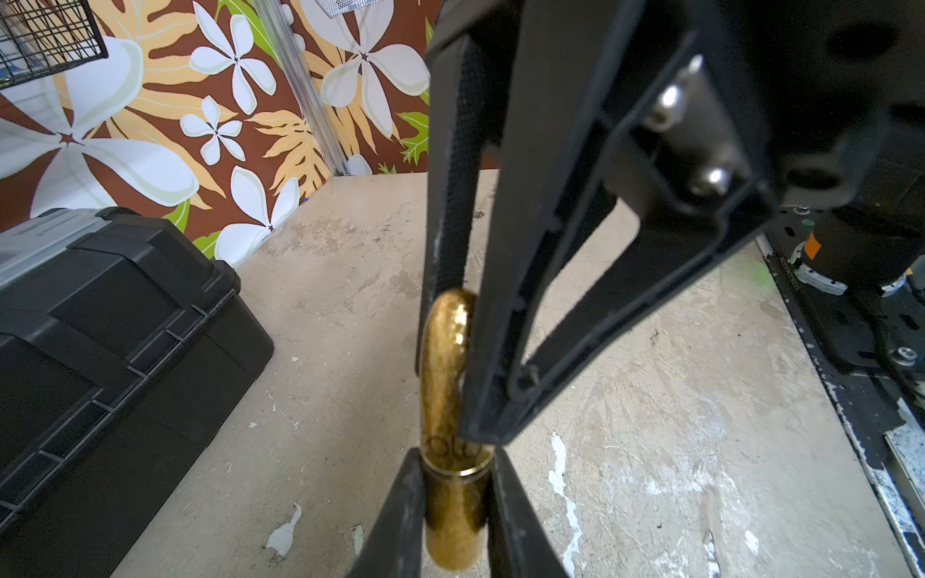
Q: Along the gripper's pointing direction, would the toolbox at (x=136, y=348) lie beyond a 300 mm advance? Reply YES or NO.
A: NO
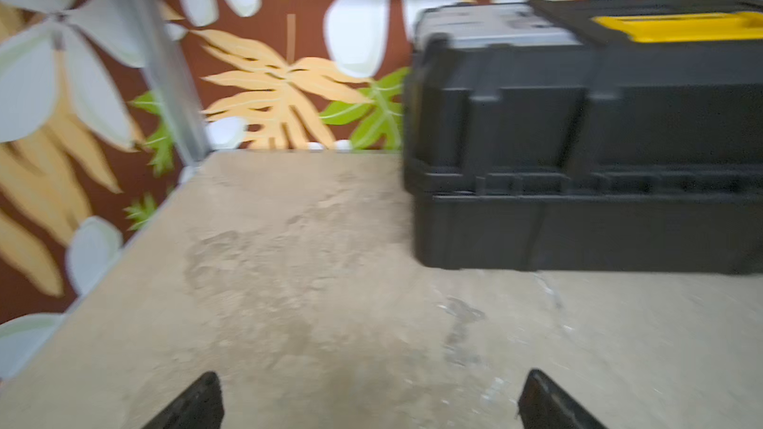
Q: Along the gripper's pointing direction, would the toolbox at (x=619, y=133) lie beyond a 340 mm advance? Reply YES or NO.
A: NO
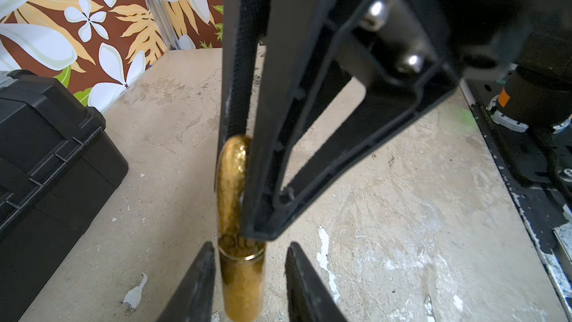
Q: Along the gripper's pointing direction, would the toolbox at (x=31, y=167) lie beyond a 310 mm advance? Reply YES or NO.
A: NO
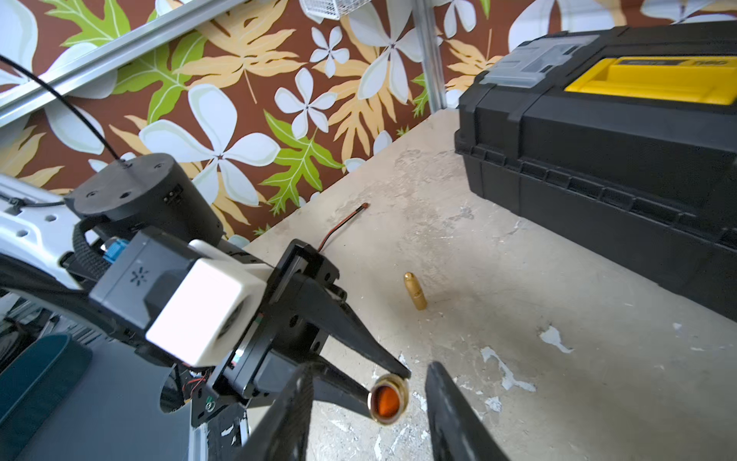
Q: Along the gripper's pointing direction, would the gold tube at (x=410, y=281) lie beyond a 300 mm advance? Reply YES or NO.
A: NO
